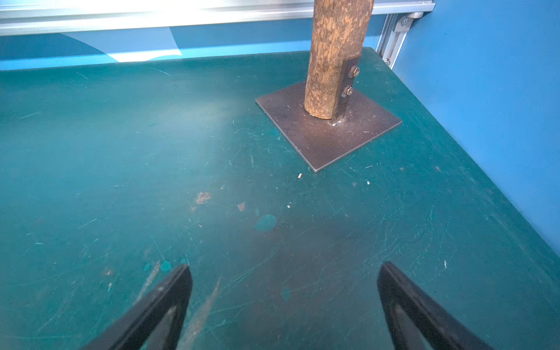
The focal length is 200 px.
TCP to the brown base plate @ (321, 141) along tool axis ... 17 centimetres.
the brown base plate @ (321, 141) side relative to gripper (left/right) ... Right.
